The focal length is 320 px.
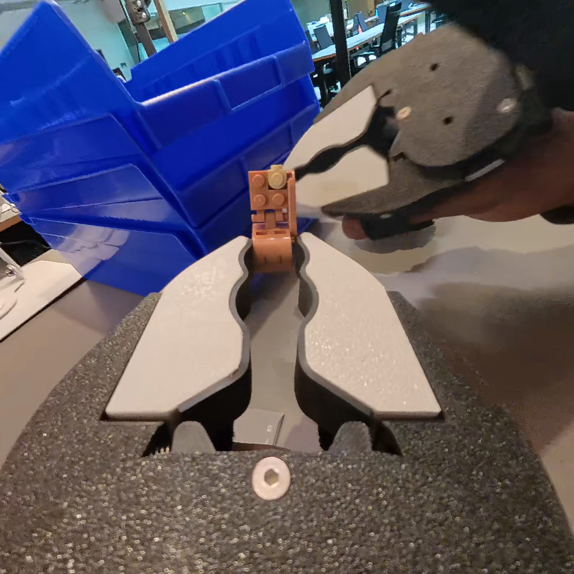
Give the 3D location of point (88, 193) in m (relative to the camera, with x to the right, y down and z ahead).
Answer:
(-0.156, -0.074, 0.234)

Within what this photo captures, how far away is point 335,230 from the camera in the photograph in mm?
358

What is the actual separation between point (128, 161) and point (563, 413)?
0.28 meters

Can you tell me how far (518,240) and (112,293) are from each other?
41.5 cm

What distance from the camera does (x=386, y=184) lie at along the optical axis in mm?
159

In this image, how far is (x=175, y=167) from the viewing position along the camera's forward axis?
0.612ft

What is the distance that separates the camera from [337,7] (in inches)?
45.86

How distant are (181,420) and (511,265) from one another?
27.8cm

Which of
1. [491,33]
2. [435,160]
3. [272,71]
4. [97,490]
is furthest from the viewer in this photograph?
[272,71]

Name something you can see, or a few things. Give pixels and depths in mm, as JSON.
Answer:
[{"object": "grey table", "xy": [510, 314], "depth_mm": 224}, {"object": "small brown lego assembly", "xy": [271, 212], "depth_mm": 137}]

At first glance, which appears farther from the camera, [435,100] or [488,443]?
[435,100]

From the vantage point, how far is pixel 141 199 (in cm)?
20.6

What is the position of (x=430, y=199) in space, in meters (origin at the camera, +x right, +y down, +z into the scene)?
(0.066, -0.042, 0.149)

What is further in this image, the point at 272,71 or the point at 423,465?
the point at 272,71

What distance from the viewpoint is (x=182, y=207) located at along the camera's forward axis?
0.19 metres

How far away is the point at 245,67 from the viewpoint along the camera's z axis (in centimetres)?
21.6

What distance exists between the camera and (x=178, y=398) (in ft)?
0.22

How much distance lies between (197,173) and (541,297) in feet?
0.82
